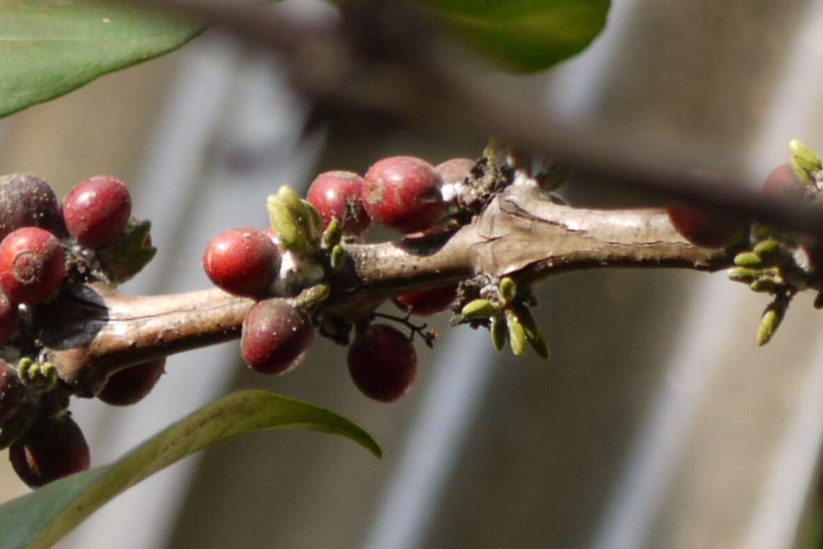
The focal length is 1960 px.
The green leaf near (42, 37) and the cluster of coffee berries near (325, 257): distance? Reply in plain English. The distance separating the green leaf near (42, 37) and the cluster of coffee berries near (325, 257) is roughly 2.9 inches.
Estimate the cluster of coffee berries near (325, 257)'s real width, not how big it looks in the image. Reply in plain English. For the cluster of coffee berries near (325, 257), the width is 1.3 inches.
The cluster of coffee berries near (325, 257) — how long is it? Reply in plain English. The object referred to as the cluster of coffee berries near (325, 257) is roughly 1.9 inches long.
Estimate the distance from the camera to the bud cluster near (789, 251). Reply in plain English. The distance between the lens and the bud cluster near (789, 251) is 10.4 inches.
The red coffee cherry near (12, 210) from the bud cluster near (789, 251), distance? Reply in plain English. The bud cluster near (789, 251) lies at a distance from the red coffee cherry near (12, 210) of about 5.0 inches.
